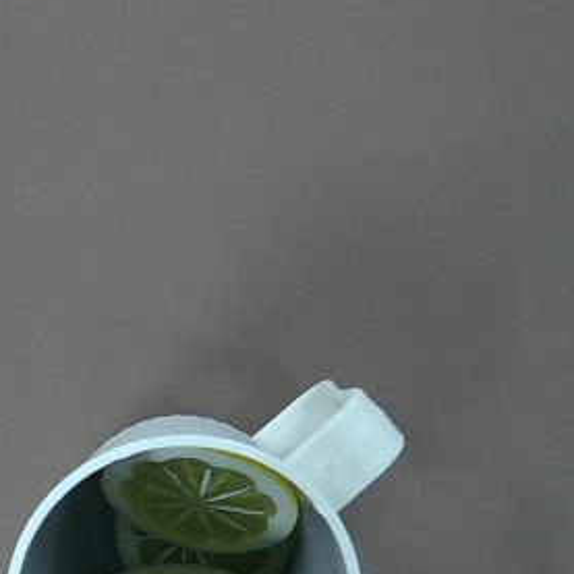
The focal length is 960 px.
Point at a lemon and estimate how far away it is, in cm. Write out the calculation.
Pixel: (204, 498)
Endpoints: (101, 479), (296, 518)
Apparent size = √((296 − 101)² + (518 − 479)²) = 199 px
Physical size ≈ 5.8 cm
Depth = focal length × physical size / apparent size = 960 × 5.8 / 199 = 28.0 cm
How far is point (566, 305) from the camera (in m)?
0.31
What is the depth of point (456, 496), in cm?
31.3
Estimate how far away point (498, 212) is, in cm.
30.6
